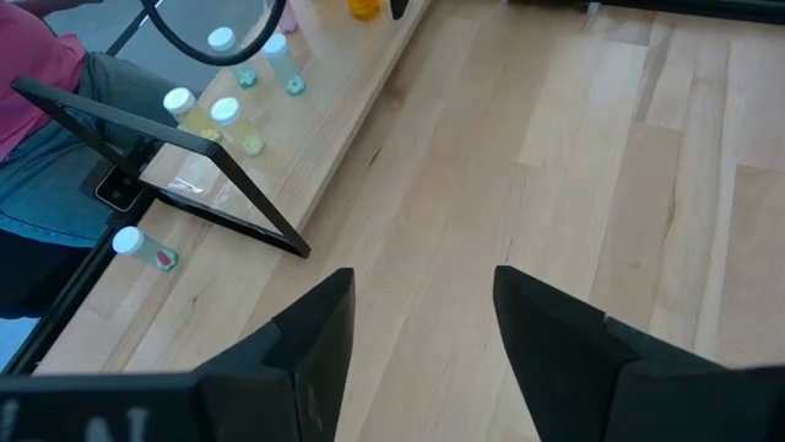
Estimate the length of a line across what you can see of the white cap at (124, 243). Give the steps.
True size ~ 2.7 cm
Opposite edges: (116, 252), (138, 230)
Size in pixels = sqrt((138 - 116)**2 + (252 - 230)**2) = 31 px
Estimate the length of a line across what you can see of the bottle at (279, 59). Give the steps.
True size ~ 6.4 cm
Opposite edges: (270, 36), (295, 95)
Size in pixels = sqrt((295 - 270)**2 + (95 - 36)**2) = 64 px
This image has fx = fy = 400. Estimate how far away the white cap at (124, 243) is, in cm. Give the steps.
Depth = focal length * true size / size in pixels = 400 * 2.7 / 31 = 34.8 cm
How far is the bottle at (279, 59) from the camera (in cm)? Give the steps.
Depth = focal length * true size / size in pixels = 400 * 6.4 / 64 = 40.0 cm
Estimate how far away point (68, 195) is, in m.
0.718
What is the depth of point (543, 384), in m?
0.083
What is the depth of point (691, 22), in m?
0.445
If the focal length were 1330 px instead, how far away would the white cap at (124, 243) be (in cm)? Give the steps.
Depth = focal length * true size / size in pixels = 1330 * 2.7 / 31 = 115.8 cm
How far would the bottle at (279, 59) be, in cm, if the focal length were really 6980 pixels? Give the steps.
Depth = focal length * true size / size in pixels = 6980 * 6.4 / 64 = 698.0 cm
